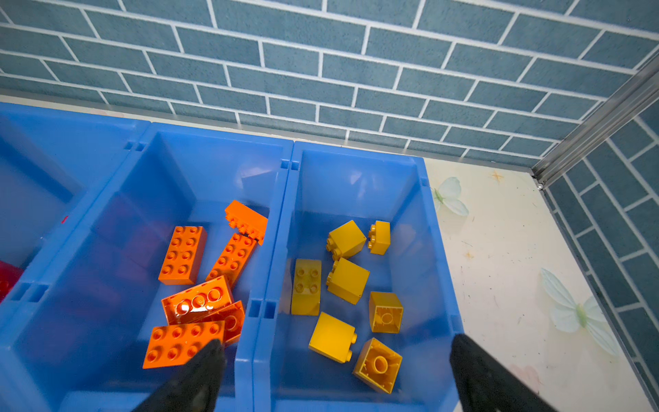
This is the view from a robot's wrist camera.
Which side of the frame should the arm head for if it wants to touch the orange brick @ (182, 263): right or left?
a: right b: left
b
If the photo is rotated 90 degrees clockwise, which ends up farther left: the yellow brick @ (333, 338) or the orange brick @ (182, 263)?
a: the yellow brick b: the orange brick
a
